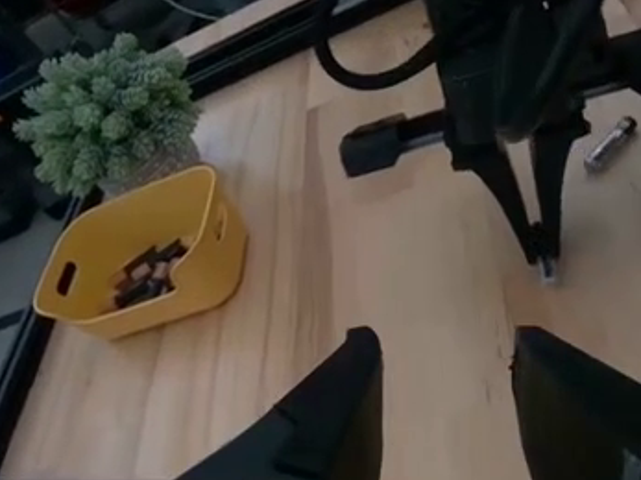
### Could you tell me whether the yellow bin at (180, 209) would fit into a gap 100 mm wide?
nope

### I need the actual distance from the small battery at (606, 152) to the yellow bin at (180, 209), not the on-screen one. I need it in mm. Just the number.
320

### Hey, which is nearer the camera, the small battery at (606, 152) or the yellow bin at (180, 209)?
small battery

